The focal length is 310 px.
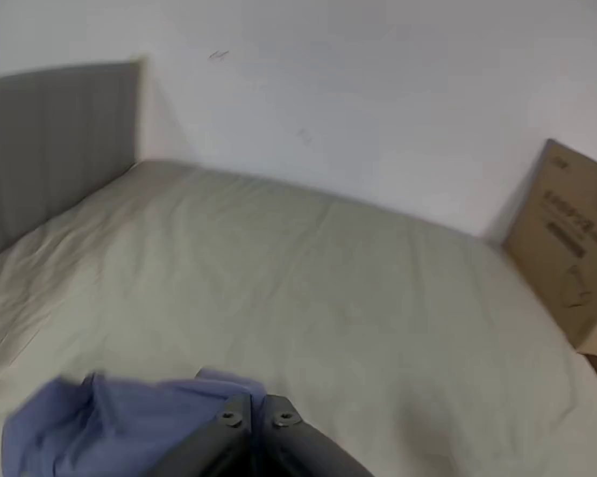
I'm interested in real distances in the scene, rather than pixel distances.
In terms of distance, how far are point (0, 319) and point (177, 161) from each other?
2.811ft

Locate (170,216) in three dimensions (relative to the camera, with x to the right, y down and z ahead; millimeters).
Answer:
(-305, -57, 690)

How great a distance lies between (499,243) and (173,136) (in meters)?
1.377

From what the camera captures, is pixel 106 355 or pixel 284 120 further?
pixel 284 120

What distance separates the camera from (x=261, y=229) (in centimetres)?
73.1

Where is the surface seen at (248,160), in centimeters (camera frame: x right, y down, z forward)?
(-17.4, -27.9, 105.4)

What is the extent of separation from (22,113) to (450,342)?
98.1 centimetres

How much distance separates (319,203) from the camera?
0.964 meters

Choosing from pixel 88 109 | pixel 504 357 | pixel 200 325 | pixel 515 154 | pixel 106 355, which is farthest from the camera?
pixel 515 154

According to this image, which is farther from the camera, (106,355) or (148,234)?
(148,234)

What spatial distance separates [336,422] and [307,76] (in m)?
0.949

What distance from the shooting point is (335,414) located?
35.8 cm

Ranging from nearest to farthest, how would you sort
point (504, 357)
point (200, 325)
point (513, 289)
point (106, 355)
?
1. point (106, 355)
2. point (200, 325)
3. point (504, 357)
4. point (513, 289)

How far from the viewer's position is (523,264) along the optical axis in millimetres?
984

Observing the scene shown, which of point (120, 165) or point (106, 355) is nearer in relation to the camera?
point (106, 355)

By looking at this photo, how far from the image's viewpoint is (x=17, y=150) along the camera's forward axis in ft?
1.389

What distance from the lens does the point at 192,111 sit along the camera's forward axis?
97.1 cm

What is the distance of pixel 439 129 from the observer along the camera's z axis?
962mm

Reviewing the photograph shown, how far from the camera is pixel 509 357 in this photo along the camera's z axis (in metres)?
0.535

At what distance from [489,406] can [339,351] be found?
11.72 inches

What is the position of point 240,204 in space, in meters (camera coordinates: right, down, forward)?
(-0.157, -0.094, 0.824)

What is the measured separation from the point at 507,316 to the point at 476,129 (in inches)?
25.57

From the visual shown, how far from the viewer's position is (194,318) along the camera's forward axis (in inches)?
17.36
